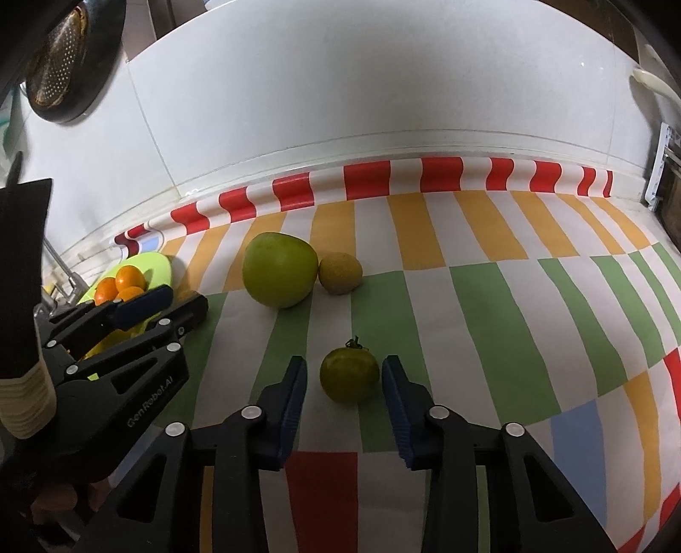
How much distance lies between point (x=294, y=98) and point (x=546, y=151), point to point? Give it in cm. 28.1 cm
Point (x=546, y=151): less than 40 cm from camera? yes
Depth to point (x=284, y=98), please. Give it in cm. 19.1 cm
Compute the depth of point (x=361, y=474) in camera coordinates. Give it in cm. 9.8 cm
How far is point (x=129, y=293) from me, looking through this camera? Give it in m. 0.175 m
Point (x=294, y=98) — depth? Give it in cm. 19.2 cm
